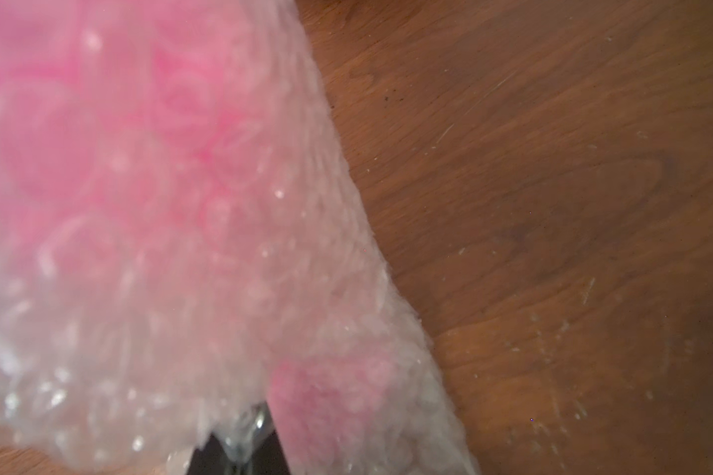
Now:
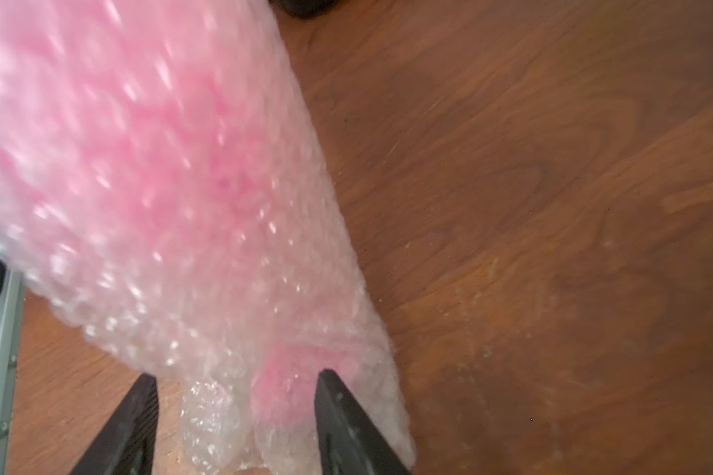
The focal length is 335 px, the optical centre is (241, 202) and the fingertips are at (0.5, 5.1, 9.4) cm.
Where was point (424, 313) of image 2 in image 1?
[482, 344]
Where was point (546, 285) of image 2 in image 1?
[676, 324]
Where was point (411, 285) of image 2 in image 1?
[464, 304]
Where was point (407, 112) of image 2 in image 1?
[466, 89]
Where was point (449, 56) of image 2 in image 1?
[525, 24]
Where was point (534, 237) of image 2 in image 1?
[654, 254]
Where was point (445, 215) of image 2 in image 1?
[517, 216]
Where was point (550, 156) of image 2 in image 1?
[676, 145]
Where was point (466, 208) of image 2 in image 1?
[548, 208]
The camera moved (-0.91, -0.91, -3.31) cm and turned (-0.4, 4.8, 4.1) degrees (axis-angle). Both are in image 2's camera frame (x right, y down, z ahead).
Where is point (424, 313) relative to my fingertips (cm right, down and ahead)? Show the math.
Same point in image 1: (482, 344)
Lens distortion: small
With the camera's turn undone = (482, 344) rotated by (0.4, -4.8, -4.1) degrees = (450, 318)
Parallax in x = 450 − 424 = 26 px
Pixels from centre = 450 − 241 = 209 px
Depth = (focal length × move right − pixels from centre × move ahead) / parallax = (335 × (-0.91) − 209 × (-3.31)) / 26 = (-304.85 − (-691.79)) / 26 = 386.94 / 26 = 14.9 cm
Right of the camera ≈ 8.2 cm
Down from the camera ≈ 4.6 cm
Offset = (right, down, depth) − fingertips = (8.2, 4.6, 14.9) − (0.5, 5.1, 9.4) = (7.7, -0.5, 5.5) cm
Is that point where the fingertips would close? no
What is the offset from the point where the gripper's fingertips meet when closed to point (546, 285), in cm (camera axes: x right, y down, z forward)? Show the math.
Same point in image 1: (676, 324)
Lens distortion: small
With the camera's turn undone = (676, 324) rotated by (0.4, -4.8, -4.1) degrees = (614, 282)
Parallax in x = 614 − 546 = 68 px
Pixels from centre = 614 − 241 = 373 px
Depth = (focal length × move right − pixels from centre × move ahead) / parallax = (335 × (-0.91) − 373 × (-3.31)) / 68 = (-304.85 − (-1234.63)) / 68 = 929.78 / 68 = 13.7 cm
Right of the camera ≈ 12.6 cm
Down from the camera ≈ 3.2 cm
Offset = (right, down, depth) − fingertips = (12.6, 3.2, 13.7) − (0.5, 5.1, 9.4) = (12.1, -1.9, 4.3) cm
Is that point where the fingertips would close? no
